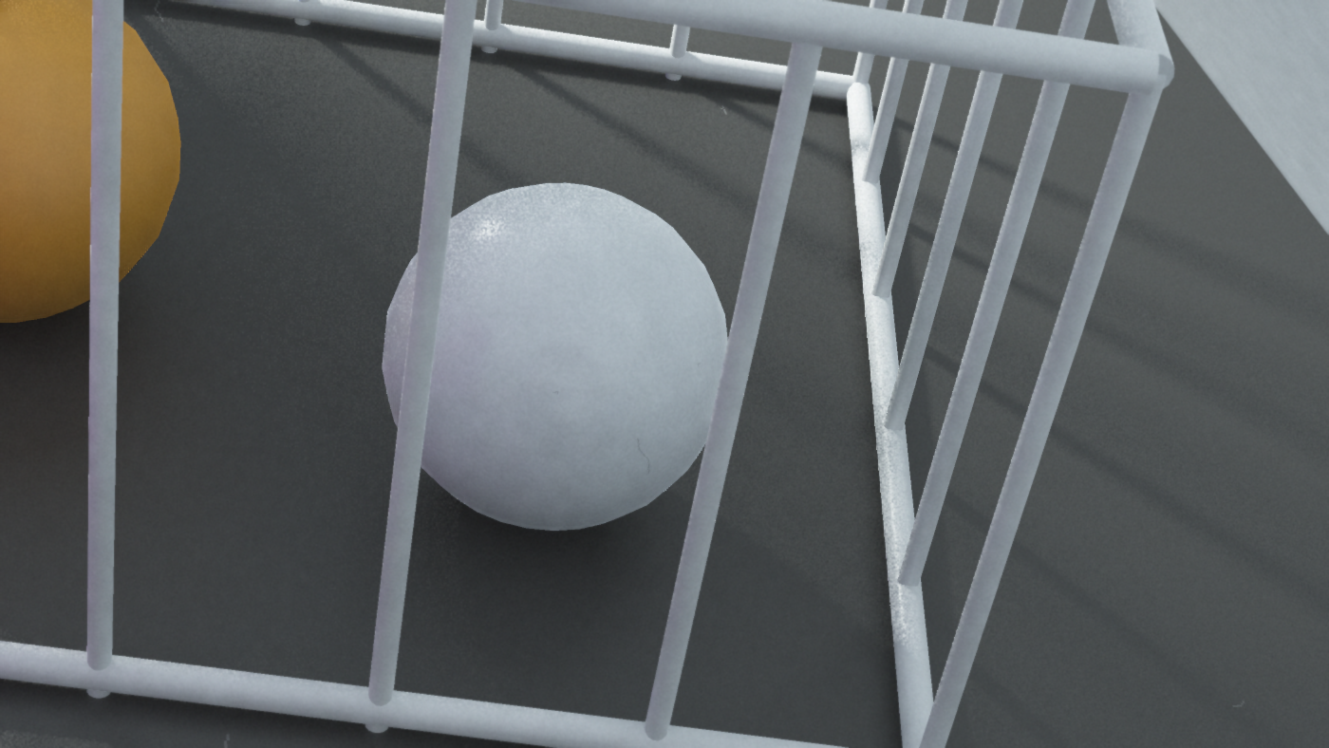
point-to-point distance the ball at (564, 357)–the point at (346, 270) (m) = 0.112
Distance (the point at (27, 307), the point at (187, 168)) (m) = 0.082
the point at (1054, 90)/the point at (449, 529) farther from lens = point at (449, 529)
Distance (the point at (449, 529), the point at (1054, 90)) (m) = 0.142
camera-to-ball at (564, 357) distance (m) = 0.392
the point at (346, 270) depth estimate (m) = 0.489
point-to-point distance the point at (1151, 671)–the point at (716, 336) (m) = 0.104
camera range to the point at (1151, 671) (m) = 0.428
